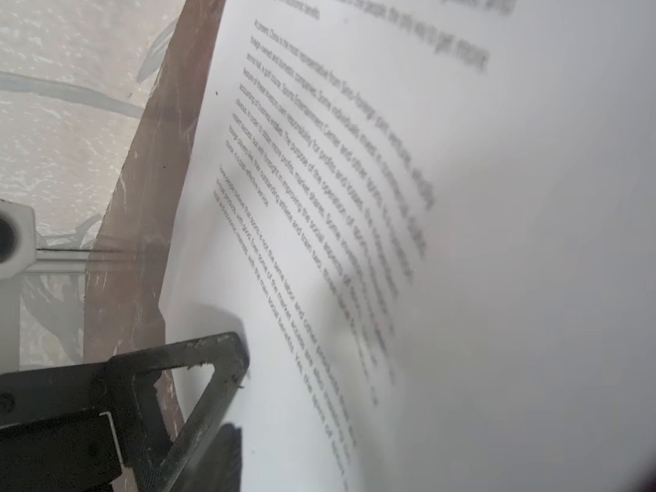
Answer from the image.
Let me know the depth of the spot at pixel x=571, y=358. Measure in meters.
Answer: The depth is 0.071 m.
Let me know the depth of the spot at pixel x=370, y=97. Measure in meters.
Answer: The depth is 0.109 m.
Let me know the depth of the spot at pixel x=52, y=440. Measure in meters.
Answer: The depth is 0.160 m.
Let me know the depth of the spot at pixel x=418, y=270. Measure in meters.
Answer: The depth is 0.096 m.
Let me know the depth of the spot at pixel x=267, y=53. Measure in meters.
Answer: The depth is 0.157 m.
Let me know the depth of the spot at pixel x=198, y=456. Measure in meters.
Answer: The depth is 0.171 m.
